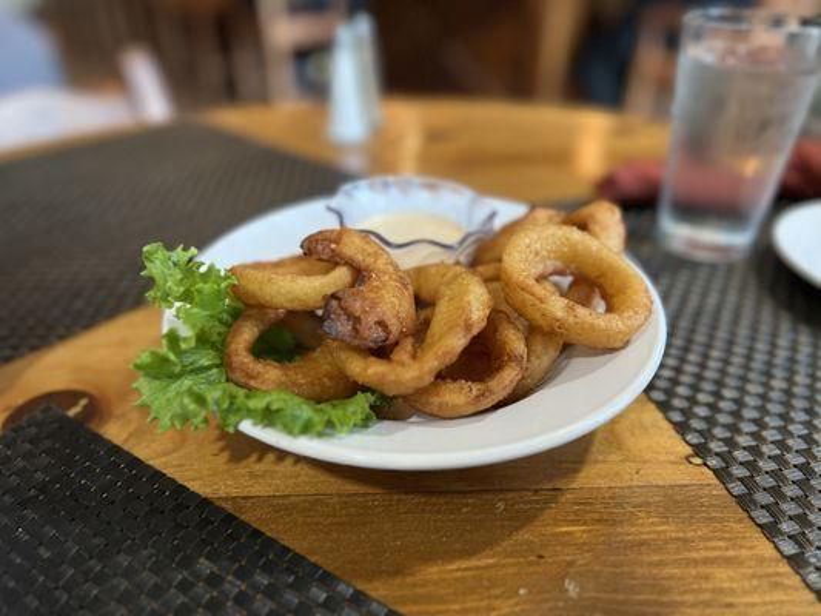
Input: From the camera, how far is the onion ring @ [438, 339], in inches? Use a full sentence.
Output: In camera coordinates, the onion ring @ [438, 339] has a depth of 16.2 inches.
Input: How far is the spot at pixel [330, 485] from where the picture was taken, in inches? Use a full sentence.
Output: From the lens, the spot at pixel [330, 485] is about 16.6 inches away.
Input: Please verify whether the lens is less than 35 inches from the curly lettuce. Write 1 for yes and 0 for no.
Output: 1
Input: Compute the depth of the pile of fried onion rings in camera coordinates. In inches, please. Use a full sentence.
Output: The camera sees the pile of fried onion rings at a depth of 16.8 inches.
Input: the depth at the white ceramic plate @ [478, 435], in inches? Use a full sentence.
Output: The range from the camera to the white ceramic plate @ [478, 435] is 15.2 inches.
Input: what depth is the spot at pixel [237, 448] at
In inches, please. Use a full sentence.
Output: In camera coordinates, the spot at pixel [237, 448] has a depth of 17.5 inches.
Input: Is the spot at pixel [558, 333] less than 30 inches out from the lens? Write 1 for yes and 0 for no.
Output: 1
